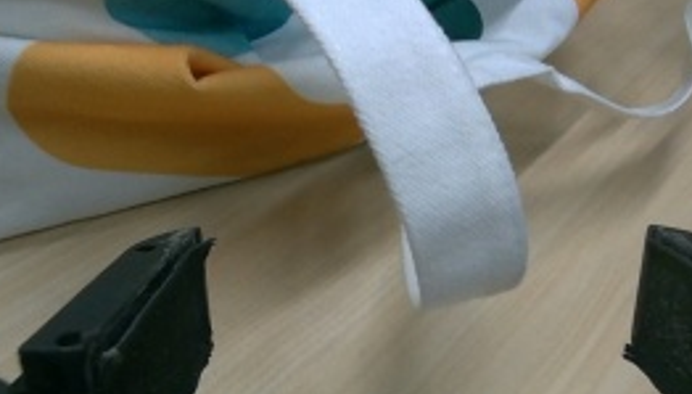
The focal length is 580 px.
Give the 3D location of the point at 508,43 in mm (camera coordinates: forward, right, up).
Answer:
(208, 59, 56)

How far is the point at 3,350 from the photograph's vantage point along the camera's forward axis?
0.161m

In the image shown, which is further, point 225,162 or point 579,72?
point 579,72

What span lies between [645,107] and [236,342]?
243 mm

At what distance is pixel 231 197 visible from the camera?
0.210m

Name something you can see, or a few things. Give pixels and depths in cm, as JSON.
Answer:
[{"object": "white strap", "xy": [439, 138], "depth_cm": 9.9}]

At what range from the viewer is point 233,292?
18.4 cm

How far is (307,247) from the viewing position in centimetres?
20.1

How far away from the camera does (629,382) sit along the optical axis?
0.184 metres

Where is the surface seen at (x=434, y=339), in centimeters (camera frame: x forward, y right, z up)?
(18.4, 2.9, -4.6)

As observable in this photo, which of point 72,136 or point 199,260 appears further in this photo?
point 72,136

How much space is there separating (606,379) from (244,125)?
14.3 cm

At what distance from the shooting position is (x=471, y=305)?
19.5 centimetres

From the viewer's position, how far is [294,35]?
163 mm

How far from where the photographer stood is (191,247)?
0.093m

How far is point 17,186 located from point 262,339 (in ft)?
0.275

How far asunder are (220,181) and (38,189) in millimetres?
56

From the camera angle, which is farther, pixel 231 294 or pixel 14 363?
pixel 231 294
